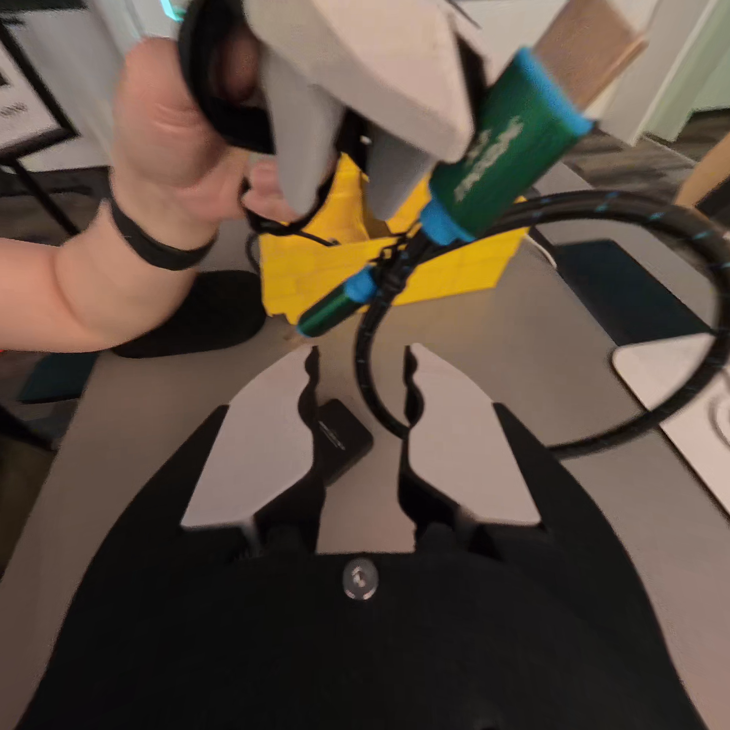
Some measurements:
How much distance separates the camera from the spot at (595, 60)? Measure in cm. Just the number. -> 4.7
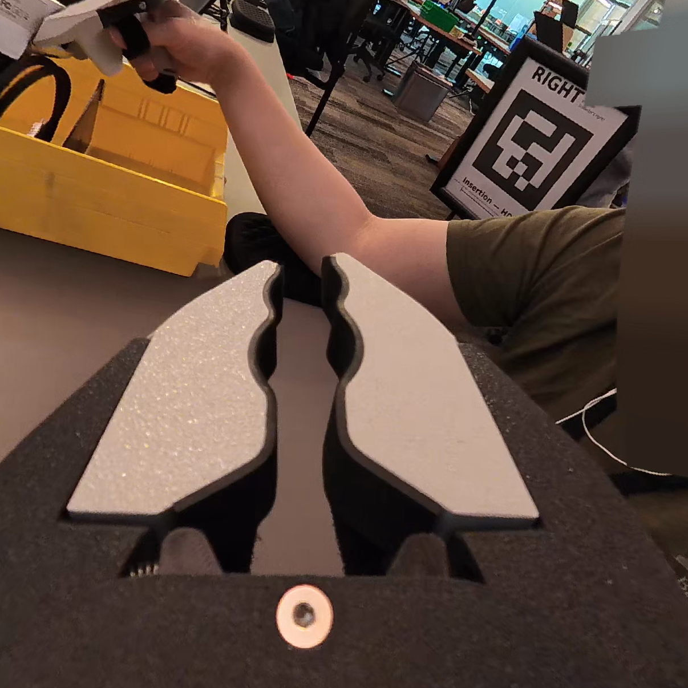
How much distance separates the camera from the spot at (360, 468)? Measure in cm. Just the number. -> 7.3
